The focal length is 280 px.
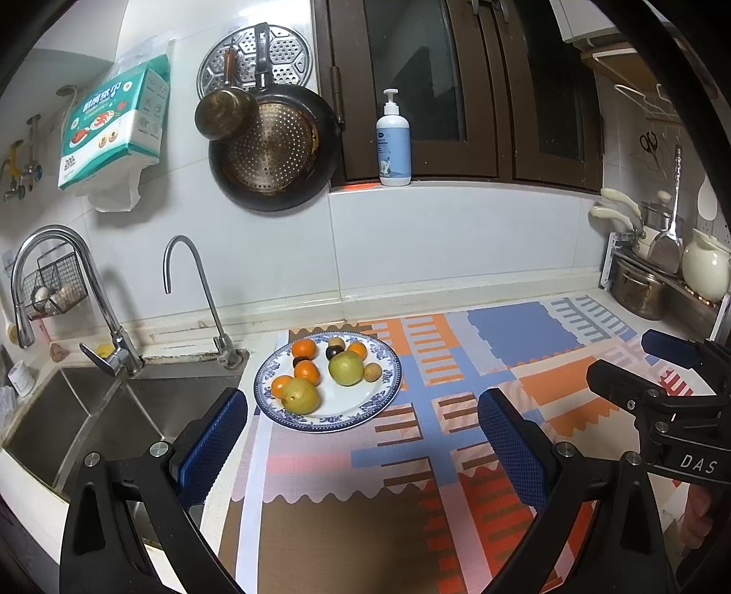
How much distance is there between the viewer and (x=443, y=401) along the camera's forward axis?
0.353 meters

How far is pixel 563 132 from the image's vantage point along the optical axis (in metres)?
0.473

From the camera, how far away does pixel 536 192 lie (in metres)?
0.482

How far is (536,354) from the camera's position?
1.335 ft

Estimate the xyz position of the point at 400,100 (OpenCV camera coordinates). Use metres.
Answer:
(0.077, -0.424, 0.448)

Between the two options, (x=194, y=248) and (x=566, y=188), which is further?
(x=566, y=188)

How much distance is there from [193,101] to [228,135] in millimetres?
152

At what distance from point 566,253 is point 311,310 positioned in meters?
0.623

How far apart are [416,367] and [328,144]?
37.7cm

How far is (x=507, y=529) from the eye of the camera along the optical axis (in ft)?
0.598

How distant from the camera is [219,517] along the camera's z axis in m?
0.215

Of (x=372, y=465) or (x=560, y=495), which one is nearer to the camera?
(x=560, y=495)

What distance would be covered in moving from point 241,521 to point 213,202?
49.6 centimetres

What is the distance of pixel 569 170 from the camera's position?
1.689 ft

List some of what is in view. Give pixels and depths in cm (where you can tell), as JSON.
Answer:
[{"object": "sink", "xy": [114, 411]}, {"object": "fruits", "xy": [345, 369], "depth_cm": 37.6}, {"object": "blue-rimmed plate", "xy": [389, 392], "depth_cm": 36.2}]

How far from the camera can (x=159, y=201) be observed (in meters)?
0.412

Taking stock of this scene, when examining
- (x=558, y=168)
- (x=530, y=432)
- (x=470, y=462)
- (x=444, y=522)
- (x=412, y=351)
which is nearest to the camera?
(x=530, y=432)

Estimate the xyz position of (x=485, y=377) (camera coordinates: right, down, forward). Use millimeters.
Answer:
(183, 100, 382)
